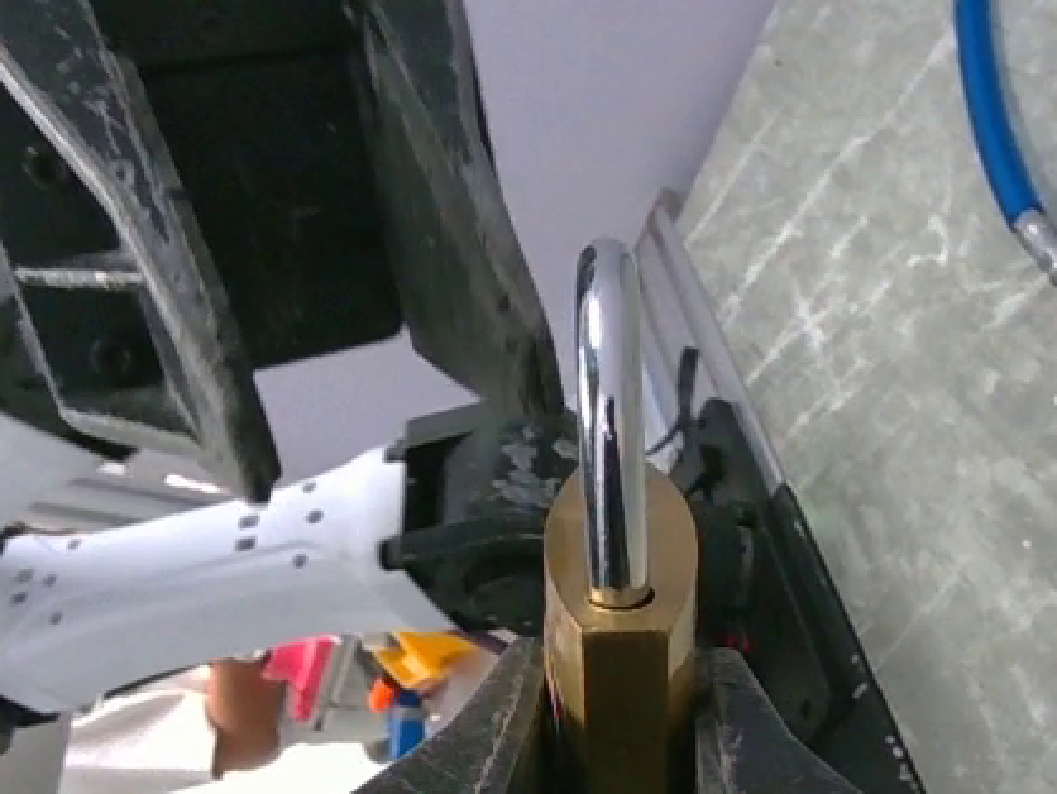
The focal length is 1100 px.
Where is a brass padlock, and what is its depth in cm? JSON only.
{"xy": [620, 691], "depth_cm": 10.9}
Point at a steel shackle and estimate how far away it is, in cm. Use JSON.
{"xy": [610, 413], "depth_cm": 10.4}
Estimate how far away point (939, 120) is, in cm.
42.3
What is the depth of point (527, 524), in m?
0.39
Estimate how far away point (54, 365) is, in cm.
17.5
